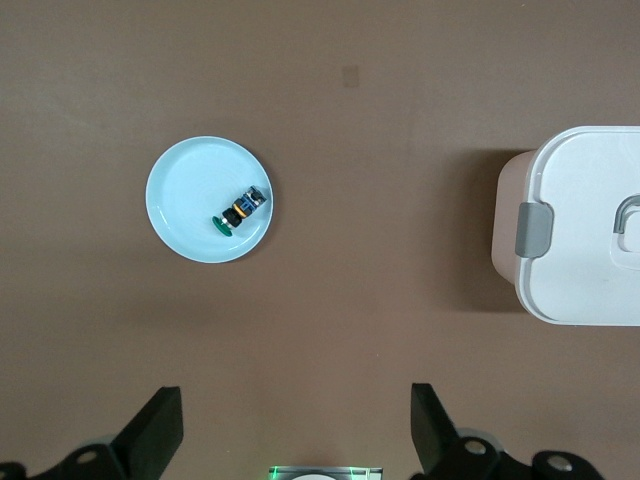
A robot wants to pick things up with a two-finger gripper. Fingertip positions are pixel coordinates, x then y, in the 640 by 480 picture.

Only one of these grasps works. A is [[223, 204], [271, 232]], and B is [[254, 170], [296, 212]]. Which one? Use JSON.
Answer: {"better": "A", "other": "slips"}

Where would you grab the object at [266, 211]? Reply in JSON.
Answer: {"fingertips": [[213, 205], [227, 246]]}

